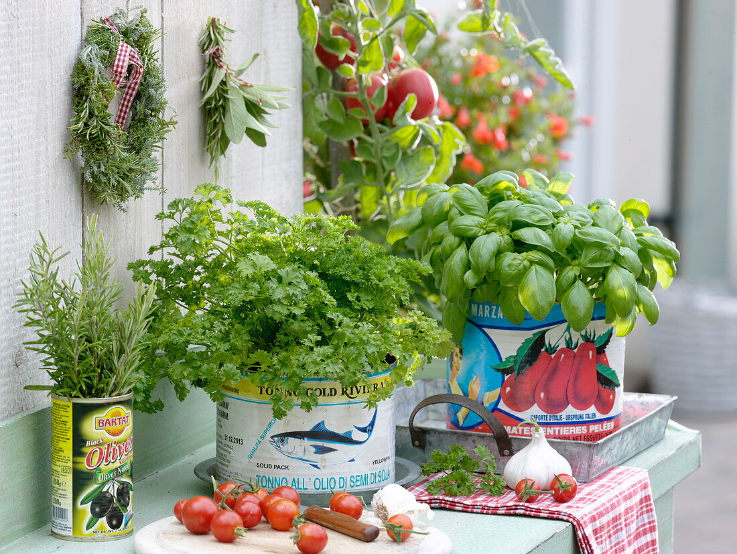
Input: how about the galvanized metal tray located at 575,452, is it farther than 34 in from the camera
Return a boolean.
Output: true
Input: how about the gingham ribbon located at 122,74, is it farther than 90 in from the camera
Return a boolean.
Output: false
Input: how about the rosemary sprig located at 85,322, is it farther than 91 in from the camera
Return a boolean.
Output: false
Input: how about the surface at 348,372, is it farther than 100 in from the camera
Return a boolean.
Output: false
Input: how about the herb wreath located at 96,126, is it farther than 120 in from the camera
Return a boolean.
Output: false
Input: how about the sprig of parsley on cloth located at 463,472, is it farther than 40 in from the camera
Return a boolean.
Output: true
